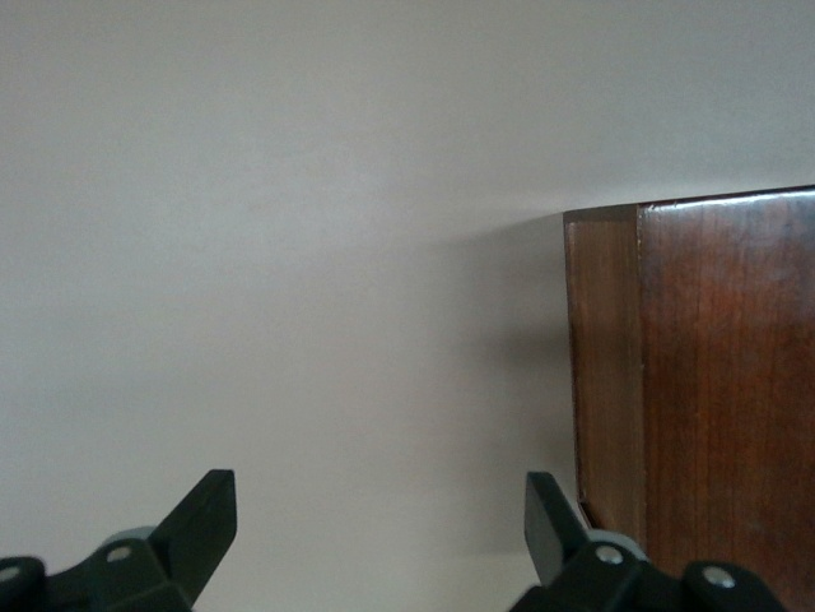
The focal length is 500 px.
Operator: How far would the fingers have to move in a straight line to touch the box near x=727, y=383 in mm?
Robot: around 293 millimetres
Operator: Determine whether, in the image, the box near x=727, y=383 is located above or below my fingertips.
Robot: above
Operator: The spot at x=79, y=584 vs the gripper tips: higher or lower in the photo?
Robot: lower
